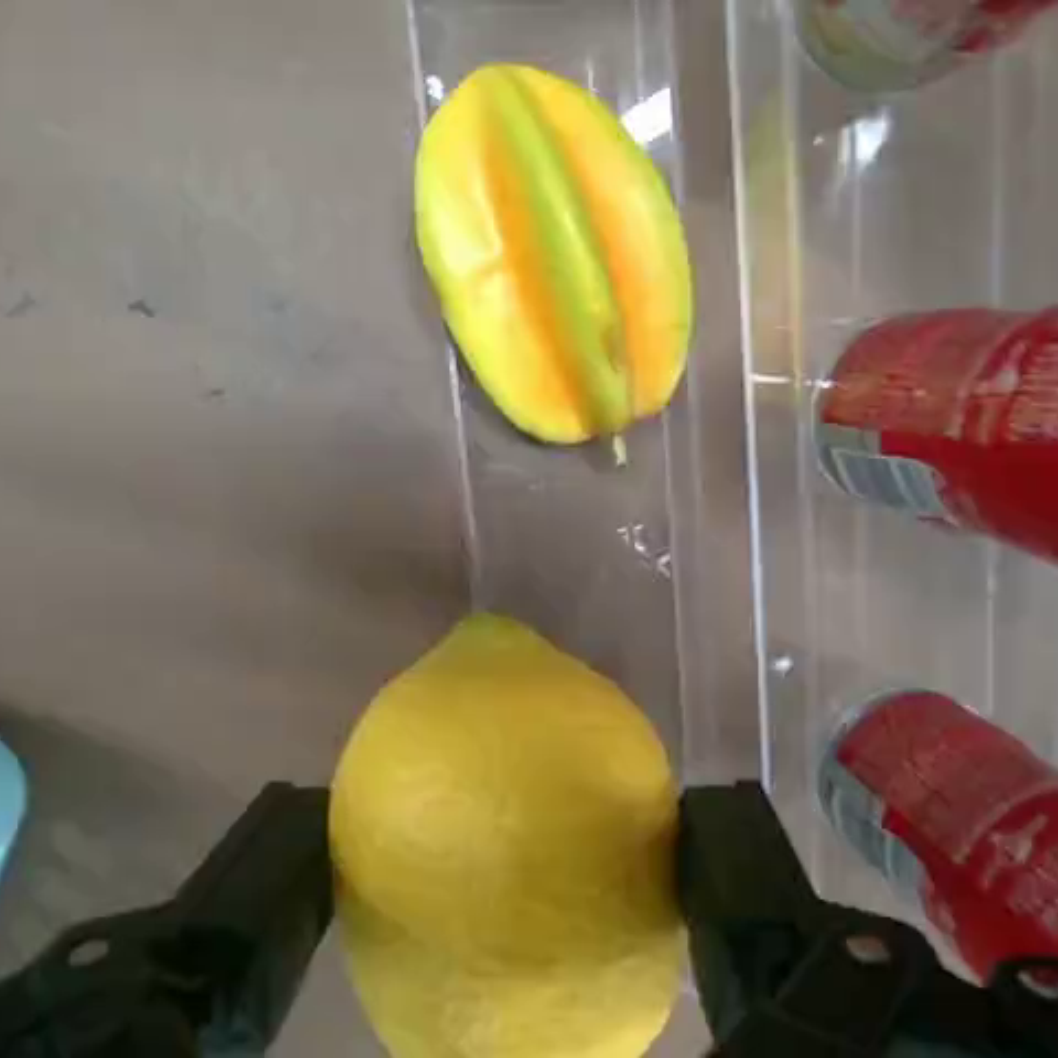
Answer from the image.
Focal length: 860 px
Question: Jaw opening for the larger yellow-orange ribbed fruit at (554, 250)? In cm, please.
Answer: 7.0 cm

Question: Compute the real length of the larger yellow-orange ribbed fruit at (554, 250). In cm, please.
Answer: 10.2 cm

Question: Between the larger yellow-orange ribbed fruit at (554, 250) and the yellow fruit at (505, 847), which is at greater depth?
Answer: the larger yellow-orange ribbed fruit

